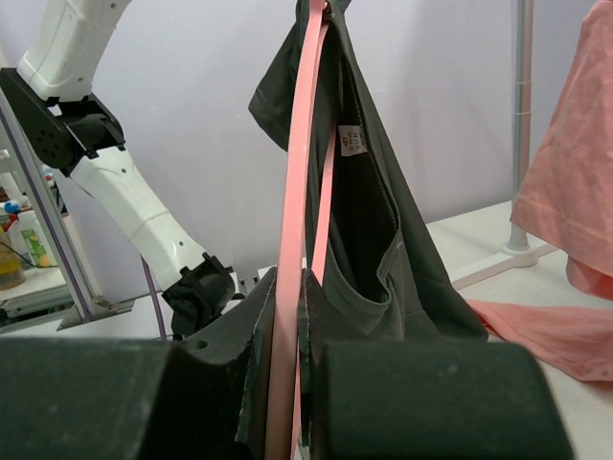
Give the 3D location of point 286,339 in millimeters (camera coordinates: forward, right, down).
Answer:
(103, -5, 28)

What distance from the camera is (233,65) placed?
2.418 feet

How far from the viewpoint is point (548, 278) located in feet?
1.933

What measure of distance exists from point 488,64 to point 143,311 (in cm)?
93.5

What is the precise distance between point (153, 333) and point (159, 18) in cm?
57.5

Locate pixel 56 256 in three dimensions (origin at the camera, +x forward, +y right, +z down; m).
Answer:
(0.716, -0.482, 0.040)

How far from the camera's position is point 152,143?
74.7 cm

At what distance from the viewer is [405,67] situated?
2.677 feet

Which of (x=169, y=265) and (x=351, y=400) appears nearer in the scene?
(x=351, y=400)

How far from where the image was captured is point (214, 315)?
0.501 metres

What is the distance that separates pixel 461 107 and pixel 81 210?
859 mm

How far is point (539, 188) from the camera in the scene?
32.1 centimetres

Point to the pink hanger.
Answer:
(295,220)

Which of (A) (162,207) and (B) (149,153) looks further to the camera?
(B) (149,153)

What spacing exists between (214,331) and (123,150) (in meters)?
0.489

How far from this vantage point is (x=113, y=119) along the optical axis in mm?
500

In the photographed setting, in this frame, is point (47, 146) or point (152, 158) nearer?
point (47, 146)

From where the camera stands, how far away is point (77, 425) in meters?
0.030
